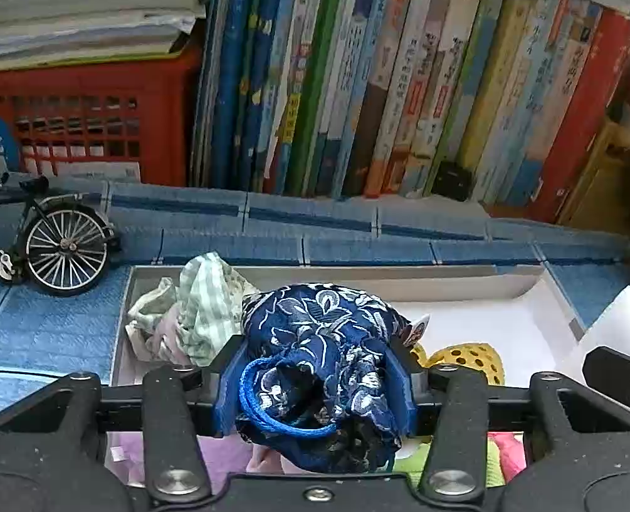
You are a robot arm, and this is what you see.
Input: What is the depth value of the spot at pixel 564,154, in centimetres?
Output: 41.6
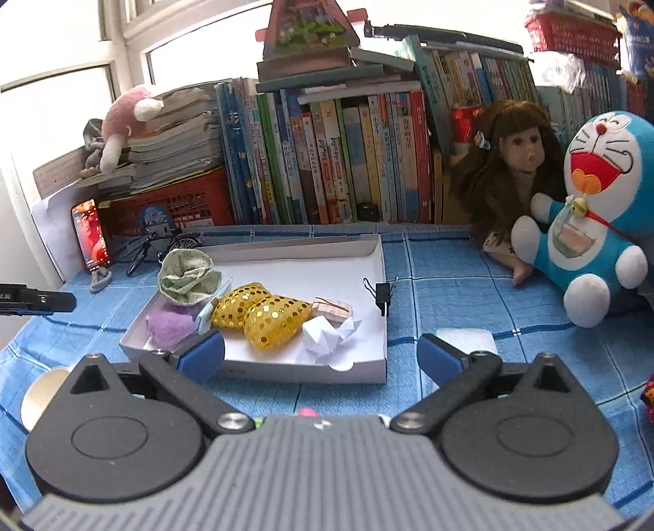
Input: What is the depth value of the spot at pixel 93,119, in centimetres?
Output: 55.6
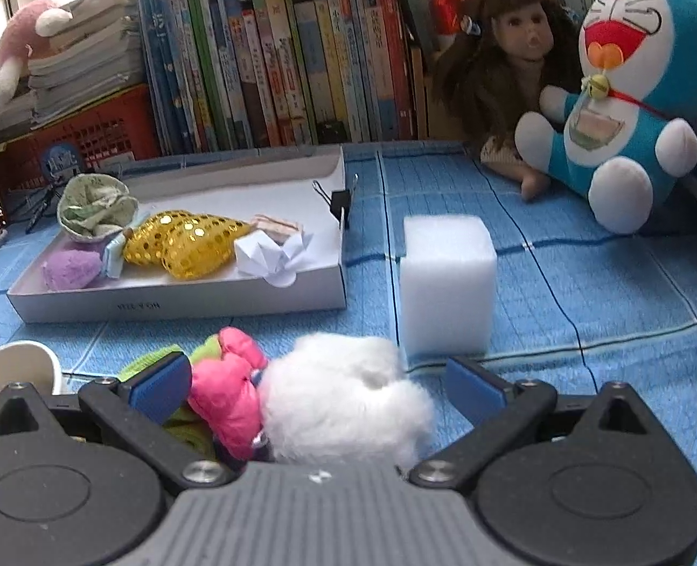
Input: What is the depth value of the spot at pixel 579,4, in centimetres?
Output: 38.5
